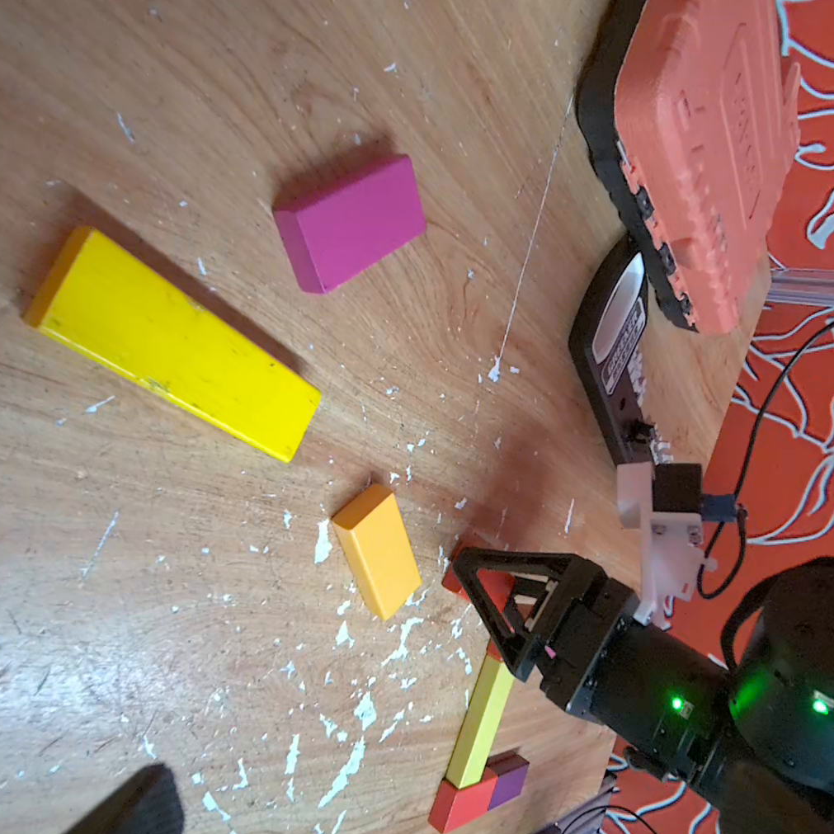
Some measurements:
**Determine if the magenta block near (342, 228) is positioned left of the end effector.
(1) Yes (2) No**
1

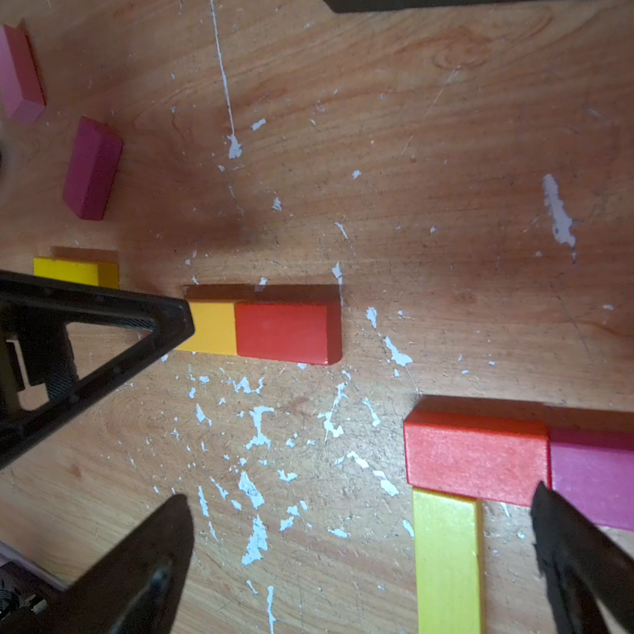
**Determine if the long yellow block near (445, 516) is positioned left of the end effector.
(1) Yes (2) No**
2

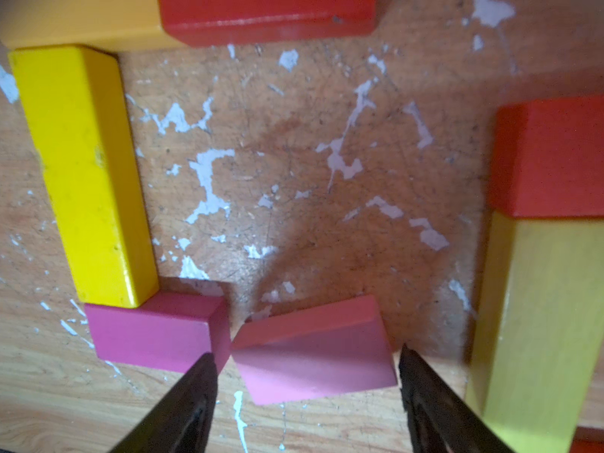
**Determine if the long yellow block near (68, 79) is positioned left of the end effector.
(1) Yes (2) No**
1

